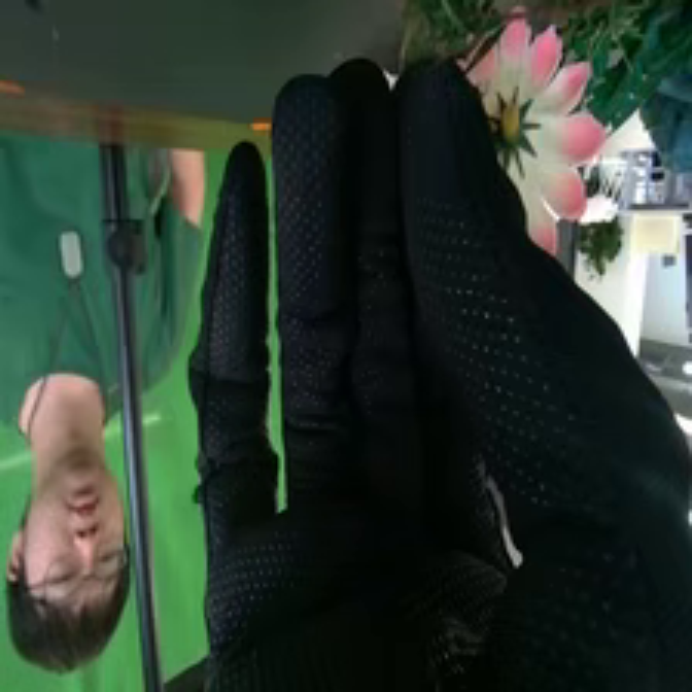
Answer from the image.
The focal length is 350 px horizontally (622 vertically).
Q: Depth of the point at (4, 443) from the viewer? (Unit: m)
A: About 1.007 m.
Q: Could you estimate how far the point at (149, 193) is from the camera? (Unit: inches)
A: About 29.4 in.
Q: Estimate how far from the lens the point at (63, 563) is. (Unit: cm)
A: About 63.3 cm.
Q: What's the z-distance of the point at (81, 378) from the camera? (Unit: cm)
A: About 67.3 cm.
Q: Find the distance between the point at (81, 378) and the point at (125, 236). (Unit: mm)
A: About 459 mm.
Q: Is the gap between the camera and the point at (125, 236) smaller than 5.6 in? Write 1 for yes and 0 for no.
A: 0
